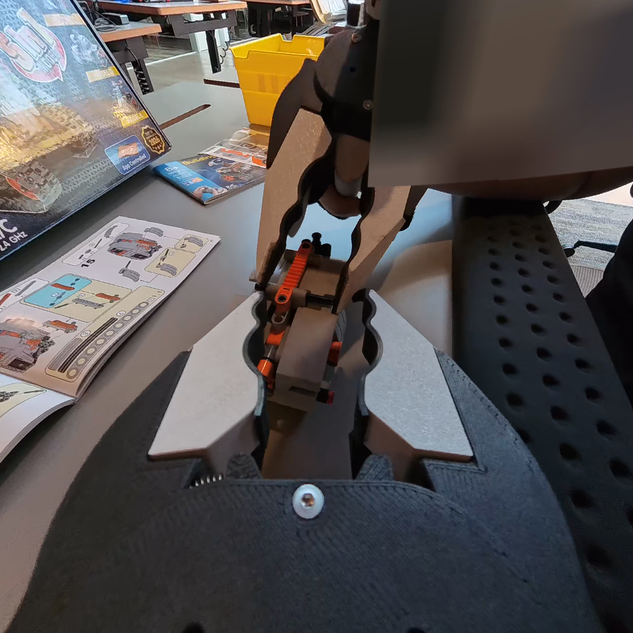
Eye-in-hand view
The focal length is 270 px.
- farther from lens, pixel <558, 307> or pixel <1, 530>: pixel <558, 307>
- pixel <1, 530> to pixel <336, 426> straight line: 0.174 meters
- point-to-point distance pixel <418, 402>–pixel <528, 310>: 0.199 meters
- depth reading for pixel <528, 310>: 0.212 meters
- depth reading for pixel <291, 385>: 0.134 meters
